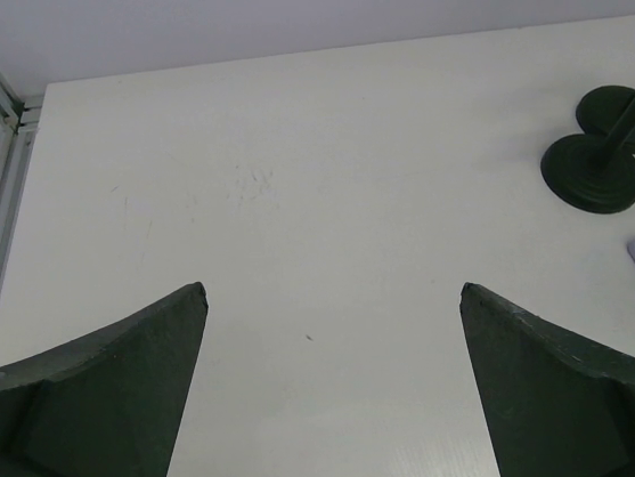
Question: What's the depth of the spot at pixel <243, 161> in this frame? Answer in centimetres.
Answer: 53.1 centimetres

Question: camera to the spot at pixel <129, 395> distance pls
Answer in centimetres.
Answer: 9.7 centimetres

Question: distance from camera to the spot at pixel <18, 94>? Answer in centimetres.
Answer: 63.1 centimetres

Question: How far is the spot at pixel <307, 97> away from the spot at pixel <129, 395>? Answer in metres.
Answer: 0.540 metres

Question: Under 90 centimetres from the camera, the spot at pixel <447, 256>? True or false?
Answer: true

